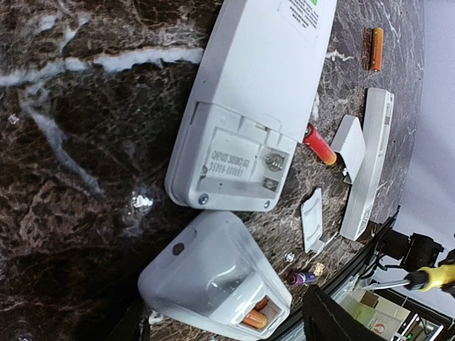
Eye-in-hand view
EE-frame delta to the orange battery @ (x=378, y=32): 6 inches to the right / 5 inches up / 6 inches forward
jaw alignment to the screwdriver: 5 inches to the right / 1 inch down
